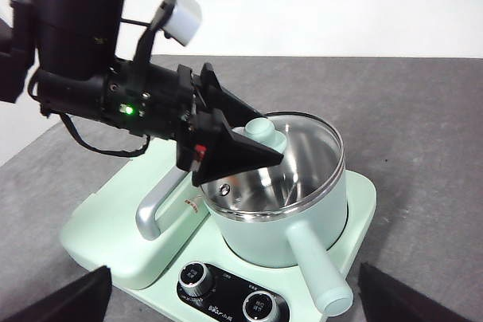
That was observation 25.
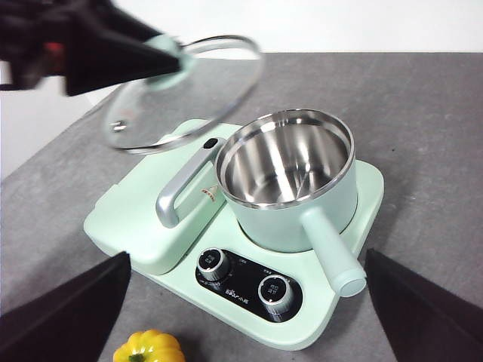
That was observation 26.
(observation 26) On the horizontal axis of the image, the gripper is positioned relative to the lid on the right.
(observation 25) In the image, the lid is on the right.
